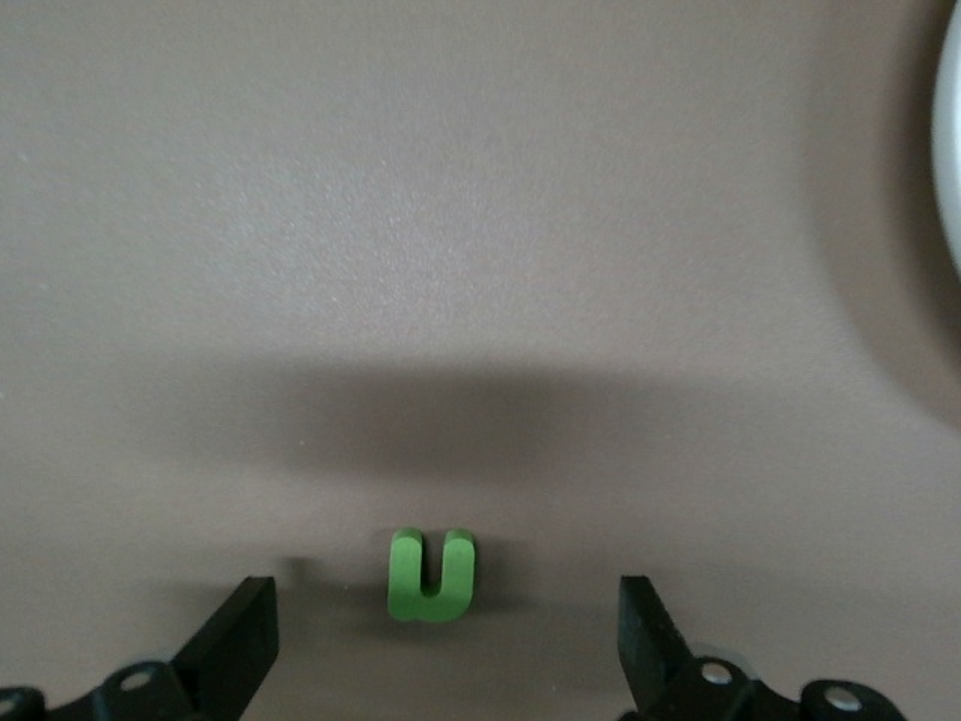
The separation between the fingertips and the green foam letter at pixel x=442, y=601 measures 4mm.
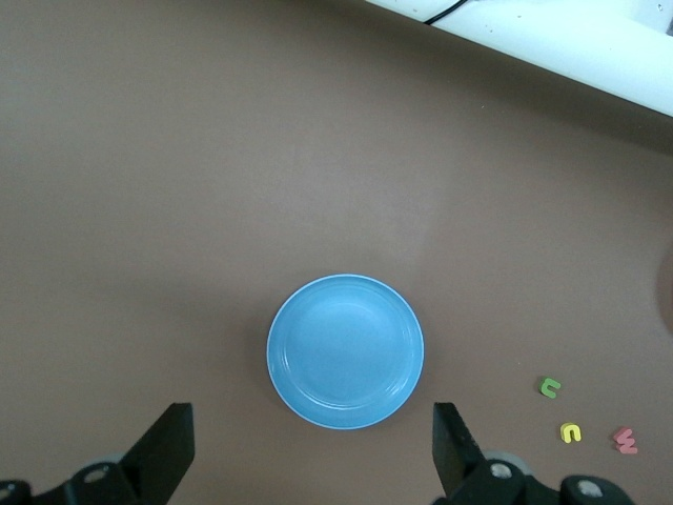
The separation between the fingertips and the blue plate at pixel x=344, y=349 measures 371mm.
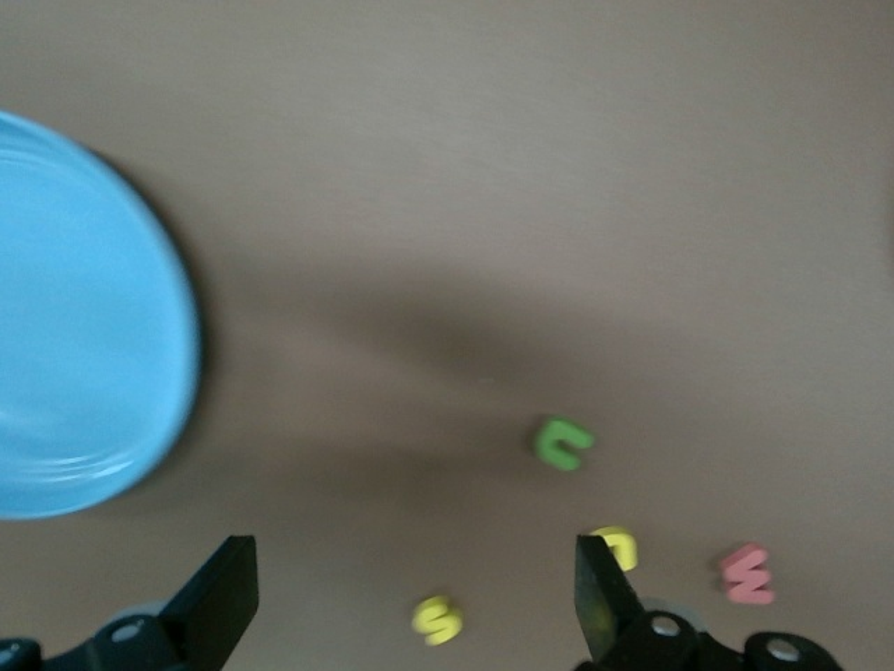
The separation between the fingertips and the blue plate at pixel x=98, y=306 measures 214mm.
